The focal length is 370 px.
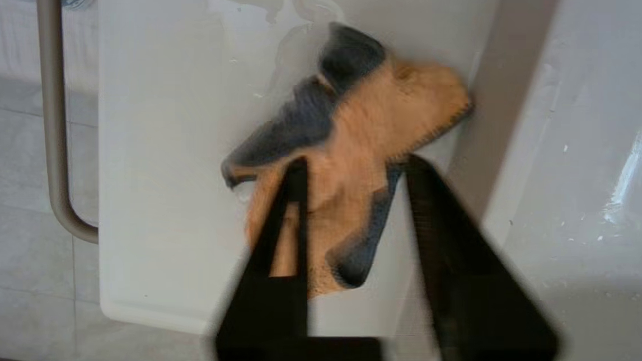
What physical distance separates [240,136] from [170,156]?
0.05 metres

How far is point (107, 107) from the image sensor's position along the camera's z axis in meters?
0.23

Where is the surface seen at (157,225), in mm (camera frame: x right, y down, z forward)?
(-112, 31, 248)

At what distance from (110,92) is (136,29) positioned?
42mm

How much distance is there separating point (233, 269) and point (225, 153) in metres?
0.09

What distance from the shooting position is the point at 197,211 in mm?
246

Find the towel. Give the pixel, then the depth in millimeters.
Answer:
[358,146], 186 millimeters

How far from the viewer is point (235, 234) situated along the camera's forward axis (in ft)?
0.82

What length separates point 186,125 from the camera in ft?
0.76

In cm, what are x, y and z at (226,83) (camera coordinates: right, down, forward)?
(-5.9, -6.0, 22.6)

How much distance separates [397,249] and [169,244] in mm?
157

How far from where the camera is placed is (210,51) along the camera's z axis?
0.22 m

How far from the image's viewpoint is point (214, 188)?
242 mm

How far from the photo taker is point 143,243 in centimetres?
25.2

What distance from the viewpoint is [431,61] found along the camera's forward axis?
20.5 centimetres
